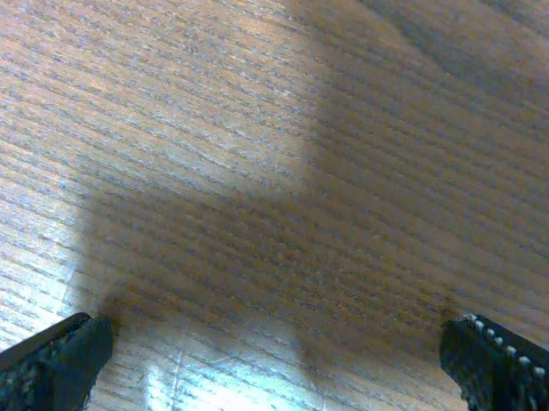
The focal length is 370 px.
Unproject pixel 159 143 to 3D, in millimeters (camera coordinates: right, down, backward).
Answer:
(-30, -16, -96)

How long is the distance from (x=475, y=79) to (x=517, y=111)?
0.047 feet

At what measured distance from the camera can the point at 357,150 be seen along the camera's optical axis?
0.097 m

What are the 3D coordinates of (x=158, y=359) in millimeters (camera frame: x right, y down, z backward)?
(-31, 41, -99)

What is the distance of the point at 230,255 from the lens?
98 millimetres

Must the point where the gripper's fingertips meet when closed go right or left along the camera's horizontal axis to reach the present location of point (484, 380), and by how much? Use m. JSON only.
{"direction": "right", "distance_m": 0.047}

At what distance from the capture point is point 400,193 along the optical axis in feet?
0.320

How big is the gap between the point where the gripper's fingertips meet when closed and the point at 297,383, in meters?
0.016

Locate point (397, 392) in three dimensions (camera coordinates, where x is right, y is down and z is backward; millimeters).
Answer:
(33, 51, -100)

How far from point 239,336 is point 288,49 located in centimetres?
7.6

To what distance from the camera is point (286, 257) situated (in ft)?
0.321

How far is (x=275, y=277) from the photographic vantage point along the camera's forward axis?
9.8cm

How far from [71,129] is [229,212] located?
0.150 ft

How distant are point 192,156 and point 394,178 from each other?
0.053 meters

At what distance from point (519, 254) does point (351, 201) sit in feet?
0.158

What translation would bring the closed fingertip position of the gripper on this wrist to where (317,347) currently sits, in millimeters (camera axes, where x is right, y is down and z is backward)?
(11, 4, -4)

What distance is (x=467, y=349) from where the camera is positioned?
0.089 m

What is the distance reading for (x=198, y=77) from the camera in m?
0.095

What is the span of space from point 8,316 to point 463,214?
12.3 cm

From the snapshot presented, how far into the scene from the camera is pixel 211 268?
9.8 centimetres

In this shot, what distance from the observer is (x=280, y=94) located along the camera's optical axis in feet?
0.315
